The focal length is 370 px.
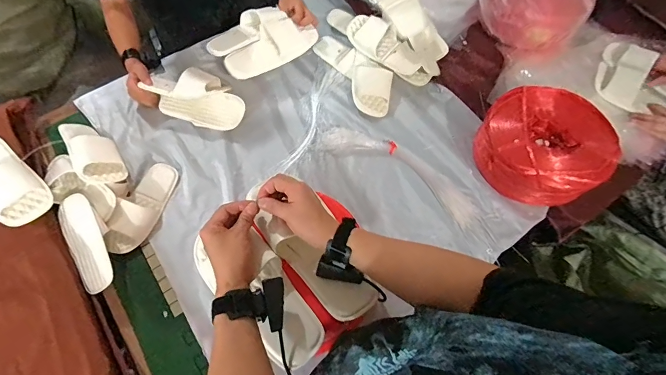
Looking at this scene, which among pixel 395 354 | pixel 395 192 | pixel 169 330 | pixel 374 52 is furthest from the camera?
pixel 374 52

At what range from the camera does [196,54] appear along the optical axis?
1.109 m

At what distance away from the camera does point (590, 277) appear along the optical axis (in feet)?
3.352

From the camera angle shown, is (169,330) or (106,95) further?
(106,95)

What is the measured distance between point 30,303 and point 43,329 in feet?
0.194

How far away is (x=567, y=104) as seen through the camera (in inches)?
33.39

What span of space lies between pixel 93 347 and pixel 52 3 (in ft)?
6.090

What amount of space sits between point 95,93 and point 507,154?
1098mm

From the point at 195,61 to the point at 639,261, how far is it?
1316 millimetres

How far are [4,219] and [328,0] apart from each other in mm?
1043

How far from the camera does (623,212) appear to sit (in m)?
1.082

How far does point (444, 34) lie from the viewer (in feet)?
3.836

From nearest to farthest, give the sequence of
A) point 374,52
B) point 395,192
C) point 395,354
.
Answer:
point 395,354
point 395,192
point 374,52

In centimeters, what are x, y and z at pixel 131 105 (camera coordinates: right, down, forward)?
(-56.1, -22.7, 102.9)

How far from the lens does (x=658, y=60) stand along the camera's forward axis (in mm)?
997

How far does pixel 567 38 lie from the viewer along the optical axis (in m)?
1.012

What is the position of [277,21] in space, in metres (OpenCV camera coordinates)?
(-0.154, -0.462, 1.032)

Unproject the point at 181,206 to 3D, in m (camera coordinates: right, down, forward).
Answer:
(-0.366, 0.045, 0.892)

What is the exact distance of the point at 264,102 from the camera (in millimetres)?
1040

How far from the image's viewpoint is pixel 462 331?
0.314 m

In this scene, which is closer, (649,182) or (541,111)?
(541,111)

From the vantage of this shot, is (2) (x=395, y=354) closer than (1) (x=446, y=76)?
Yes

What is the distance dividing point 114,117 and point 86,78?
1.291 metres
